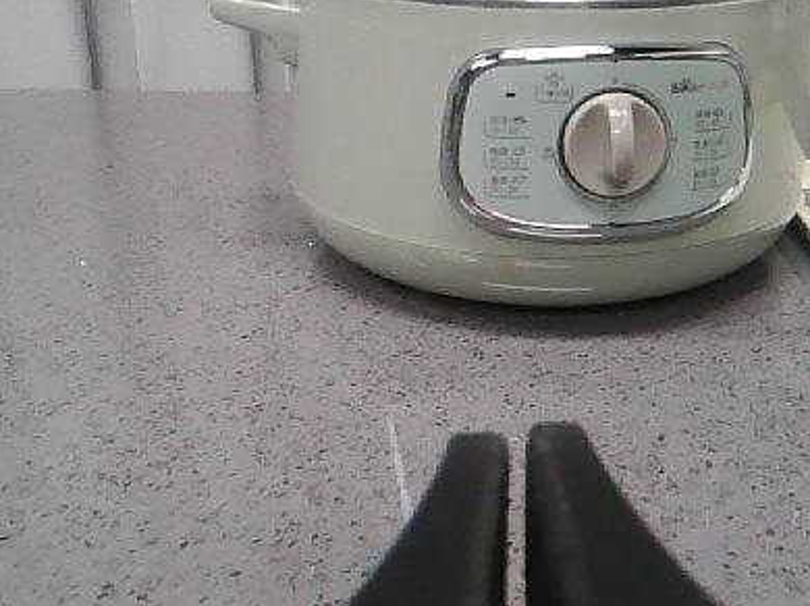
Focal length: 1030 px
**can u tell if the knob is left or right of gripper
Tell me briefly.**
Right.

